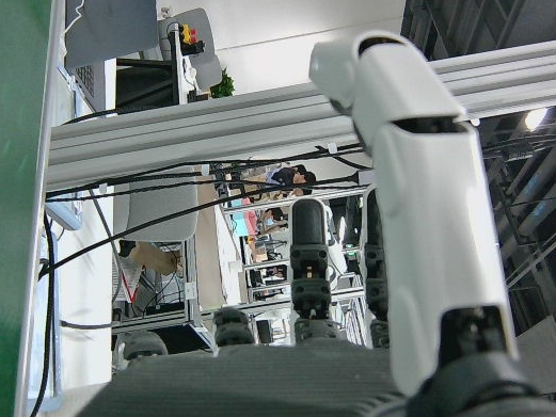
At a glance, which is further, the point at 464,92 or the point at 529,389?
the point at 464,92

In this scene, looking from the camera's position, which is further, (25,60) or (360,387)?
(25,60)

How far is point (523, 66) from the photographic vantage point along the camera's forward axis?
1.633ft

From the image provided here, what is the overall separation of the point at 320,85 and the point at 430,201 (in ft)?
0.17

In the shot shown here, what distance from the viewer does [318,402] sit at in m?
0.09

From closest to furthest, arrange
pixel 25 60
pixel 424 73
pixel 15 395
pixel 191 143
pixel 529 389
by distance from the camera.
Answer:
1. pixel 529 389
2. pixel 424 73
3. pixel 15 395
4. pixel 25 60
5. pixel 191 143

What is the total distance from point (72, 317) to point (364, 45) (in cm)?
95.5

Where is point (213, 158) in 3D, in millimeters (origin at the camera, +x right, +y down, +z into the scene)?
(-64, -50, 495)

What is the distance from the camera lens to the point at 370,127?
0.11 meters

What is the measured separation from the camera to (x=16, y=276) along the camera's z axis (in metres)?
0.26

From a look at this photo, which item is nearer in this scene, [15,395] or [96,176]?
[15,395]

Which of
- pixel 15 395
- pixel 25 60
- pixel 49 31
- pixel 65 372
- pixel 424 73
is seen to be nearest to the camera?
pixel 424 73

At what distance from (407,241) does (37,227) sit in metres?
0.27

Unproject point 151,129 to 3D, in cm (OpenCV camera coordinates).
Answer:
(-12.8, -8.0, 49.6)

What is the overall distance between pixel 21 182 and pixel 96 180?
223mm

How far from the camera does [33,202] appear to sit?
0.30 m

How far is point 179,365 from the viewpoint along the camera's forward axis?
0.10 metres

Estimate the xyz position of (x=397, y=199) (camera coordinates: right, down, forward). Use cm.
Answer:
(2.3, -0.2, 9.6)

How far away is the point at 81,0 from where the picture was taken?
1160 millimetres

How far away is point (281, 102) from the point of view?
496 millimetres

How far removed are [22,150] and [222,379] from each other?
24.8 centimetres

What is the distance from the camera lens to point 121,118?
0.50m

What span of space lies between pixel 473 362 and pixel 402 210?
1.15 inches
